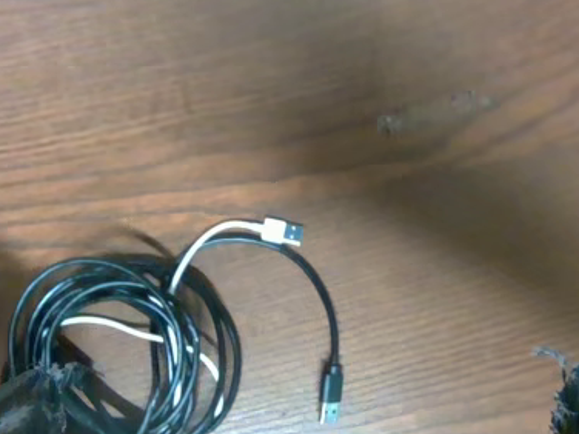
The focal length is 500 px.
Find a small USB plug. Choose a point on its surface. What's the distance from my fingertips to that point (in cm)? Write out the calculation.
Where the fingertips would meet: at (297, 425), depth ≈ 9.5 cm
Small USB plug: at (331, 390), depth ≈ 31.1 cm
Ahead = object depth - fingertip depth = 31.1 - 9.5 = 21.6 cm
Right of the fingertips ≈ 2.1 cm
Down from the fingertips ≈ 5.7 cm
Total distance = sqrt(ahead^2 + right^2 + down^2) = sqrt(21.6^2 + 2.1^2 + 5.7^2) = 22.4 cm
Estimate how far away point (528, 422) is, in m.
0.310
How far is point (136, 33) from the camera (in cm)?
36.4
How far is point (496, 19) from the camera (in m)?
0.364
